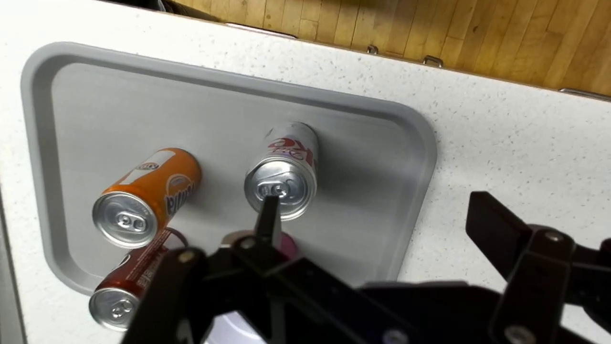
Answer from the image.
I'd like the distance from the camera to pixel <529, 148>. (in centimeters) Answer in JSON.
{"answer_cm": 35.1}

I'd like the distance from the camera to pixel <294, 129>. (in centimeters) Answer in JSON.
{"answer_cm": 32.2}

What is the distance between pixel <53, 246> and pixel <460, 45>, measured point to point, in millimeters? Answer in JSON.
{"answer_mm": 1161}

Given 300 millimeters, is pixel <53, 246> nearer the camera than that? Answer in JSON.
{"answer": false}

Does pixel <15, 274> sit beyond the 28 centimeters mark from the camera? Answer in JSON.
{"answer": true}

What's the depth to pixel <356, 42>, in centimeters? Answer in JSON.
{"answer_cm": 113.3}

